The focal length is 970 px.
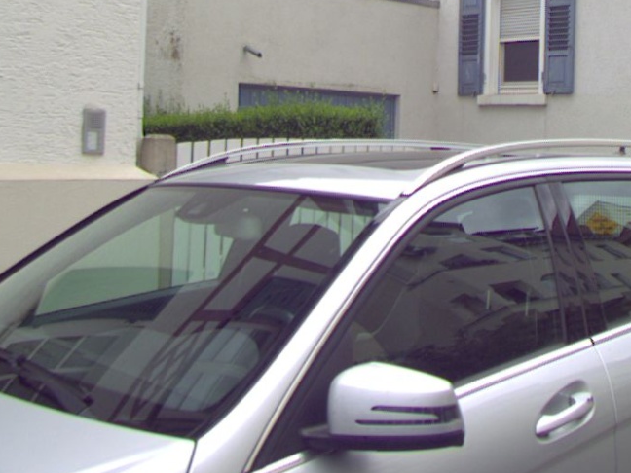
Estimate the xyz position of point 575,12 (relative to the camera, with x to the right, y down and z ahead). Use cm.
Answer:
(309, -255, 1111)

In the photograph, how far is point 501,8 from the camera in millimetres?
12214

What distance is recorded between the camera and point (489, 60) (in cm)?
1228

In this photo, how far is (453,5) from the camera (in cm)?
1272

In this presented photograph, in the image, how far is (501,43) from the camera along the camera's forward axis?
12.3 meters

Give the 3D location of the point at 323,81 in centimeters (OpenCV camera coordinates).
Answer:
(11, -183, 1168)

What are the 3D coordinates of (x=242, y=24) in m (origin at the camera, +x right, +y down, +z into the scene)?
(-0.82, -2.32, 10.86)

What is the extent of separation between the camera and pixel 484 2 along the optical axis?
12.2 meters

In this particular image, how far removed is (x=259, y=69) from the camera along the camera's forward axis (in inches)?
435

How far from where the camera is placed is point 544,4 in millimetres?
11511

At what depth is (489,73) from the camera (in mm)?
12291

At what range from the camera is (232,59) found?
35.4ft
